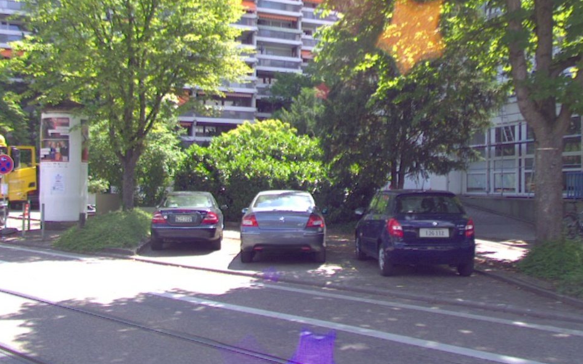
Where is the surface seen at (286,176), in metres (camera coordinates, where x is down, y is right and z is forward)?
(-0.19, -0.15, 20.91)

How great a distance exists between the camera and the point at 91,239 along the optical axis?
15288mm

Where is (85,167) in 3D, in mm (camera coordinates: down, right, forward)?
(-506, -7073, 21127)

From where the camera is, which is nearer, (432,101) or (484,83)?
(432,101)

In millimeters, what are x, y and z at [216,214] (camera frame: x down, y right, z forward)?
(773, -1811, 14920)

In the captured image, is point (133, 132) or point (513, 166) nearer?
point (133, 132)

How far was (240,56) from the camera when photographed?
18325 mm

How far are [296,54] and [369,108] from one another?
4714 centimetres

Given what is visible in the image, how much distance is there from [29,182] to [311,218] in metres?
15.8

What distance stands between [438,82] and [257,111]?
47.1m

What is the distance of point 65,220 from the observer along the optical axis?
67.3 feet

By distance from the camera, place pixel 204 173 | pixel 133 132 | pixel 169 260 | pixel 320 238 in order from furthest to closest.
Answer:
pixel 204 173
pixel 133 132
pixel 169 260
pixel 320 238

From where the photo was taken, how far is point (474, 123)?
1792 cm

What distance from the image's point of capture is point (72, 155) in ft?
67.7

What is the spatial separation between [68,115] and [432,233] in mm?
14558

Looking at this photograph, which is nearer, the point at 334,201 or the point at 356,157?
the point at 356,157

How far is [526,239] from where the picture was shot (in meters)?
18.0

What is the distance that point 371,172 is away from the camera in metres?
17.7

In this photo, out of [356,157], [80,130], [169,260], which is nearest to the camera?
[169,260]

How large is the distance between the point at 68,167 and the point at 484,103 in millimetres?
13366

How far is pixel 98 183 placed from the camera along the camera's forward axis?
28057mm

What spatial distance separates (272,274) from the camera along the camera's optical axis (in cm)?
1159

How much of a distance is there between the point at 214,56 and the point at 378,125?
242 inches
